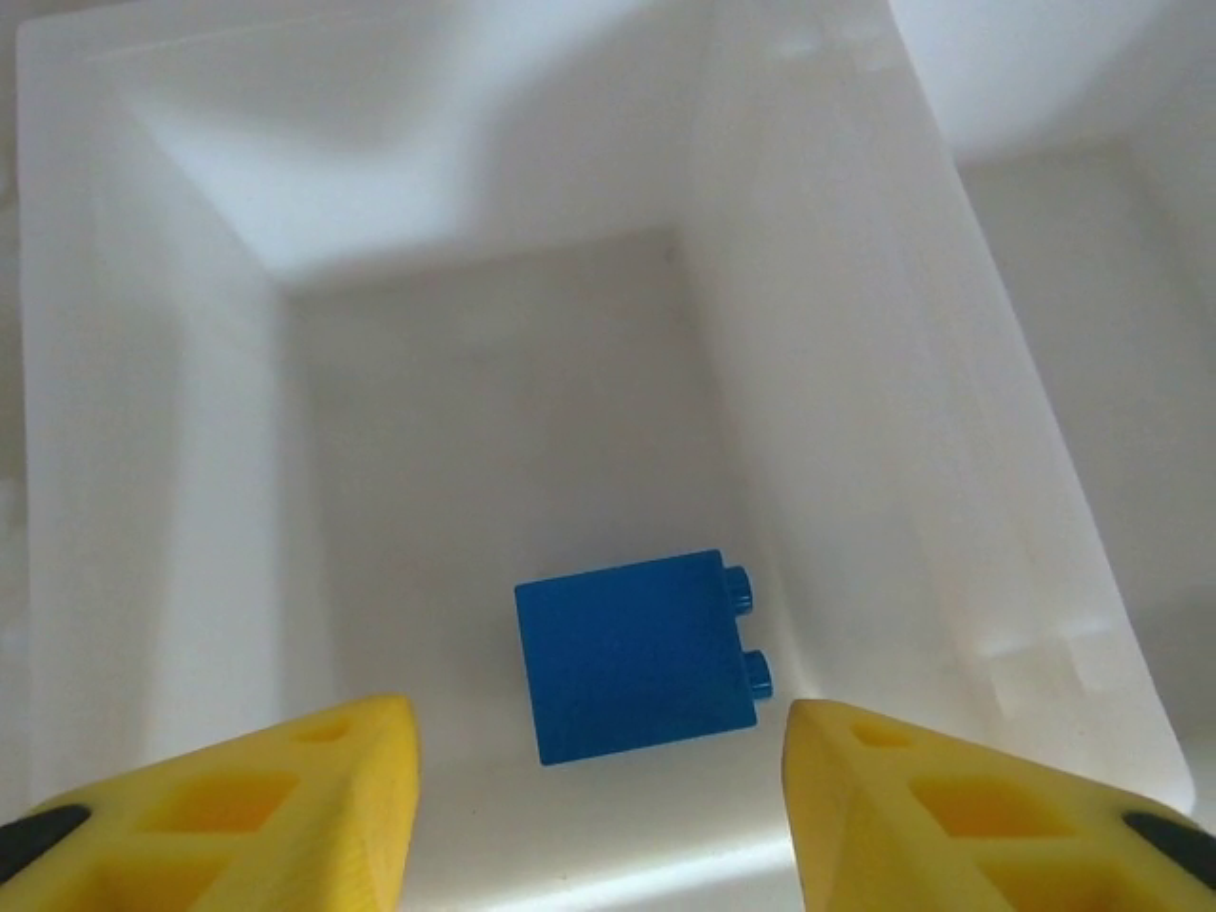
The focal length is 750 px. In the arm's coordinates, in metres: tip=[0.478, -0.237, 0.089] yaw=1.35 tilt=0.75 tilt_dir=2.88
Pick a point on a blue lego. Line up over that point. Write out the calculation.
Blue lego: at (637, 656)
Where the gripper would land: (593, 722)
Error right in the picture ≈ 0.008 m
Error up in the picture ≈ 0.011 m
Picture right, in the arm's axes = (cos(yaw), sin(yaw)) = (cos(1.35), sin(1.35)) = (0.219, 0.976)
Picture up, in the arm's axes = (-sin(yaw), cos(yaw)) = (-0.976, 0.219)
Move = error right × picture right + error up × picture up = 0.008 × (0.219, 0.976) + 0.011 × (-0.976, 0.219) = (-0.009, 0.010) m
Target = tip + move = (0.478, -0.237) + (-0.009, 0.010) = (0.469, -0.227) m
Length of the move = √((-0.009)² + 0.010²) = 0.013 m
Already lined up (within 0.02 m)? 0.013 < 0.02, so yes
